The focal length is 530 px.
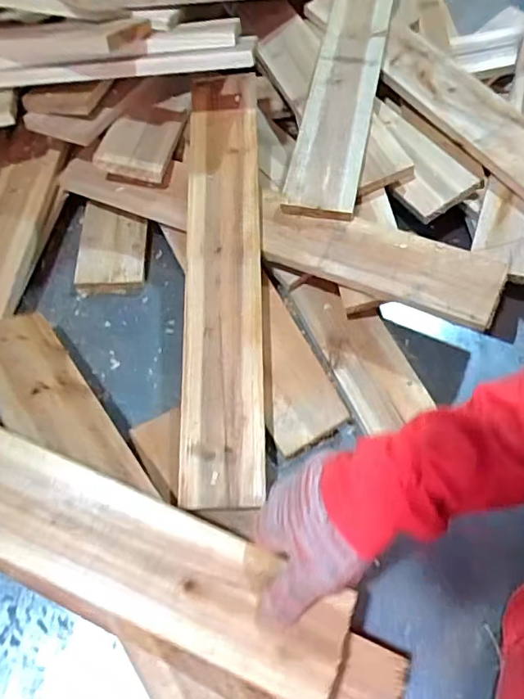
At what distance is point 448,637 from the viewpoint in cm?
44.6

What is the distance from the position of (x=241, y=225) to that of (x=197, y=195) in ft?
0.206

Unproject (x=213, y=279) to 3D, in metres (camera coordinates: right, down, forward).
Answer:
(-0.050, -0.072, 0.547)

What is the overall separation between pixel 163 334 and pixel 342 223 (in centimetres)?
23.2

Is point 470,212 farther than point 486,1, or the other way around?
point 486,1

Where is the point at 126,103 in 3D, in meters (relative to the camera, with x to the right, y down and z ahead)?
(-0.163, -0.296, 0.637)

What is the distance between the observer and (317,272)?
56.4 centimetres

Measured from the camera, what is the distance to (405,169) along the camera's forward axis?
603mm

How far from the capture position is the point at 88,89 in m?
0.586

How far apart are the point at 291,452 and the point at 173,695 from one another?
230 mm

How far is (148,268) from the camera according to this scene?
65.2 cm

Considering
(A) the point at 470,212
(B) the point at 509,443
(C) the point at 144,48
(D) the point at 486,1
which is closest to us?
(B) the point at 509,443

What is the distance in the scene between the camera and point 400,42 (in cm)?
69.8

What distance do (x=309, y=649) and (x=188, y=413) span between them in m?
0.225

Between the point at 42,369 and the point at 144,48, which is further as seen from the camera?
the point at 144,48

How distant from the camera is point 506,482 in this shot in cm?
32.0

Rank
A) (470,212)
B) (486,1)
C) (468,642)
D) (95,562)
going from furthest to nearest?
(486,1), (470,212), (468,642), (95,562)

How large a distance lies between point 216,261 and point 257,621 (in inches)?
13.43

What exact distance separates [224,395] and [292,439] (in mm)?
80

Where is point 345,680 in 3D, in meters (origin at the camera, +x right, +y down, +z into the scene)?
(0.061, 0.243, 0.388)

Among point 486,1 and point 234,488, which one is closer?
point 234,488

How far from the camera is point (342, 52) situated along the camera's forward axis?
671 mm

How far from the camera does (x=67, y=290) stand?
24.35 inches
